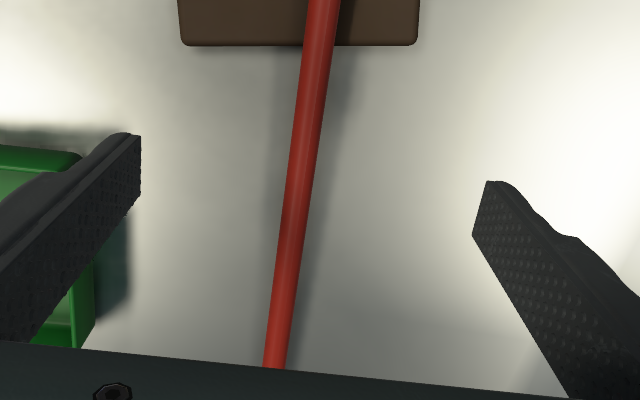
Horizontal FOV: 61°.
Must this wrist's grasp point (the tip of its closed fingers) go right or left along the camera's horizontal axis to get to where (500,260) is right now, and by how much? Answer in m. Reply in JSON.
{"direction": "right", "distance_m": 0.063}

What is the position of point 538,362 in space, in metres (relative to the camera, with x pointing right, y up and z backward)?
(0.134, -0.100, -0.335)

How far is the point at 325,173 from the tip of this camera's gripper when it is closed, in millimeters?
78

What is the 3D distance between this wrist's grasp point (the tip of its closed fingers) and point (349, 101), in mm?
78

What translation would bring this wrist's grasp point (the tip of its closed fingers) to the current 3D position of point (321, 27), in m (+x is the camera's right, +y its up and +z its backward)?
(0.003, 0.069, -0.027)

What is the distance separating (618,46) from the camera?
0.262 m

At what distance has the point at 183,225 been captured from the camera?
0.972ft

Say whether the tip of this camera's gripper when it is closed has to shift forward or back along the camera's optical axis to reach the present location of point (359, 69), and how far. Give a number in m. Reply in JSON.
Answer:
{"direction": "forward", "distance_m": 0.057}

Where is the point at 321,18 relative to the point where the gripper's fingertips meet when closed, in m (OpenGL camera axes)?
(0.003, 0.072, -0.025)

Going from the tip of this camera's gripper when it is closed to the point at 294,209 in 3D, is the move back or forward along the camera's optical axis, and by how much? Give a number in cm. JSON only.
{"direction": "forward", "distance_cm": 6.4}

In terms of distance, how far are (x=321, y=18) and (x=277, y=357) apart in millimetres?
186

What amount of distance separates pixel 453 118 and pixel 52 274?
0.664 ft

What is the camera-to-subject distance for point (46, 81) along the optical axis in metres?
0.265

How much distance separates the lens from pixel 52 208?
13.7cm

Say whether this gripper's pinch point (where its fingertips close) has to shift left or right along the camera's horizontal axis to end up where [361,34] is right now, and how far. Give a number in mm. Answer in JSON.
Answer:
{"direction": "right", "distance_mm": 21}

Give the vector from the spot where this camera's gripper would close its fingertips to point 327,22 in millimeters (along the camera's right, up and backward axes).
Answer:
(6, 71, -26)

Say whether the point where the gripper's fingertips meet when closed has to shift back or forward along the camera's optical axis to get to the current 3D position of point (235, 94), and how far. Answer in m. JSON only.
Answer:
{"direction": "forward", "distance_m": 0.061}

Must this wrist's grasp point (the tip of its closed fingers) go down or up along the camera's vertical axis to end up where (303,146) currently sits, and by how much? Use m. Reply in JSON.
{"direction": "up", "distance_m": 0.020}

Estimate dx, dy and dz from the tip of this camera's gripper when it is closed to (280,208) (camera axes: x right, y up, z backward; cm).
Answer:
(-1.9, -0.9, -8.5)

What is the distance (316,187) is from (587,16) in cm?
15.3
